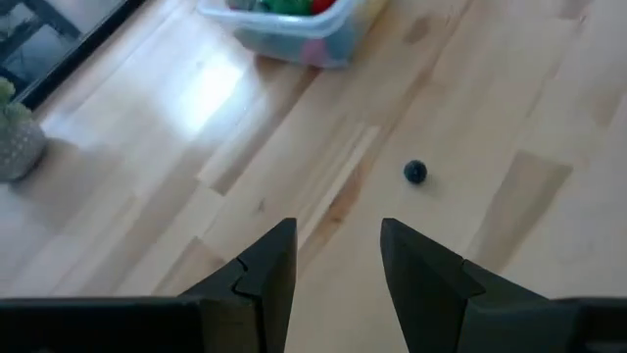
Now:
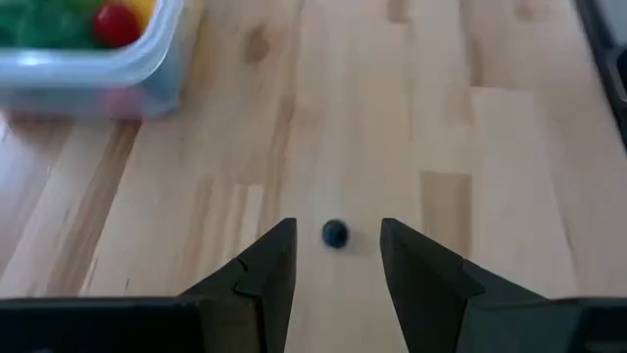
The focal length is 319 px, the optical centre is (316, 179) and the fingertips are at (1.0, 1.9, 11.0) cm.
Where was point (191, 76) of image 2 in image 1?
[361, 47]
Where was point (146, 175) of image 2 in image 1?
[310, 104]
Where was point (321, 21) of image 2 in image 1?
[485, 14]
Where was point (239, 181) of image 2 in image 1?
[365, 121]
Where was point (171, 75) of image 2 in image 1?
[346, 41]
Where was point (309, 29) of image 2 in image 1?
[469, 21]
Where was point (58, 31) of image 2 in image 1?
[295, 5]
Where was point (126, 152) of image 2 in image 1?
[305, 88]
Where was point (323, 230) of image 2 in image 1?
[406, 167]
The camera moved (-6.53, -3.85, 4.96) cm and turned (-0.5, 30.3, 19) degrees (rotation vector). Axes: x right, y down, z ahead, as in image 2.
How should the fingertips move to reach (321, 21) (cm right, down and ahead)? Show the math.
In image 1: (485, 14)
Lens distortion: small
Corrected for the turn = (485, 14) rotated by (0.5, -30.3, -19) degrees = (249, 8)
Shift in x = 249 - 321 = -72 px
Pixels from centre = 249 - 316 = -67 px
Depth = (focal length * move right - pixels from centre * move ahead) / shift = (319 * (-6.53) - (-67) * 4.96) / (-72) = (-2083.07 - (-332.32)) / (-72) = -1750.75 / (-72) = 24.3 cm
Right of the camera = (x - centre x) * depth / focal length = (321 - 316) * 24.3 / 319 = 0.4 cm
Down from the camera = (y - centre y) * depth / focal length = (21 - 179) * 24.3 / 319 = -12.0 cm
From the fingertips = (right, down, depth) - fingertips = (0.4, -12.0, 24.3) - (1.0, 1.9, 11.0) = (-0.6, -13.9, 13.3) cm
Between the fingers? no
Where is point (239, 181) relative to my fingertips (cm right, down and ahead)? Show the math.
In image 1: (365, 121)
Lens distortion: small
Corrected for the turn = (365, 121) rotated by (0.5, -30.3, -19) degrees = (168, 129)
Shift in x = 168 - 239 = -71 px
Pixels from centre = 168 - 316 = -148 px
Depth = (focal length * move right - pixels from centre * move ahead) / shift = (319 * (-6.53) - (-148) * 4.96) / (-71) = (-2083.07 - (-734.08)) / (-71) = -1348.99 / (-71) = 19.0 cm
Right of the camera = (x - centre x) * depth / focal length = (239 - 316) * 19.0 / 319 = -4.6 cm
Down from the camera = (y - centre y) * depth / focal length = (181 - 179) * 19.0 / 319 = 0.1 cm
From the fingertips = (right, down, depth) - fingertips = (-4.6, 0.1, 19.0) - (1.0, 1.9, 11.0) = (-5.6, -1.8, 8.0) cm
Between the fingers? no
